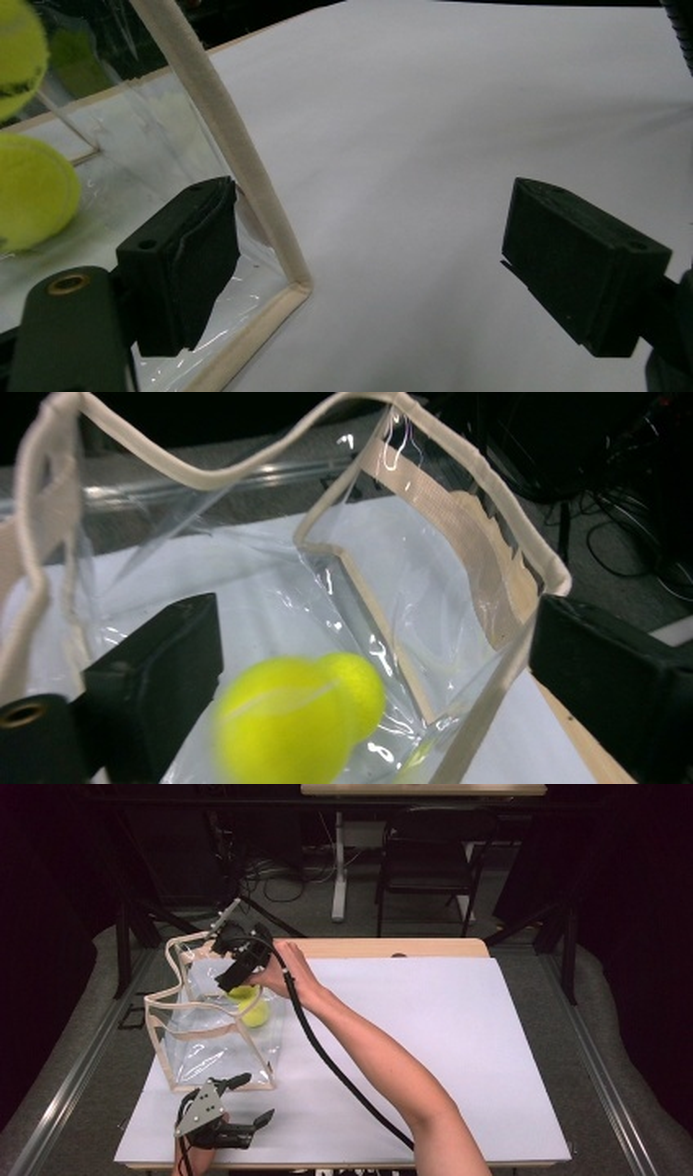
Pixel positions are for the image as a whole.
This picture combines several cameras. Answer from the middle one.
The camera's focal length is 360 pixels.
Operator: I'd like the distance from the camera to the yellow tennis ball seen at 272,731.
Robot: around 22.0 centimetres
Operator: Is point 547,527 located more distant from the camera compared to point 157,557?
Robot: yes
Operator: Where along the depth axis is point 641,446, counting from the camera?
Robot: around 140.0 centimetres
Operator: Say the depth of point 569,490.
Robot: around 138.0 centimetres
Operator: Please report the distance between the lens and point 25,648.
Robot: around 9.2 centimetres
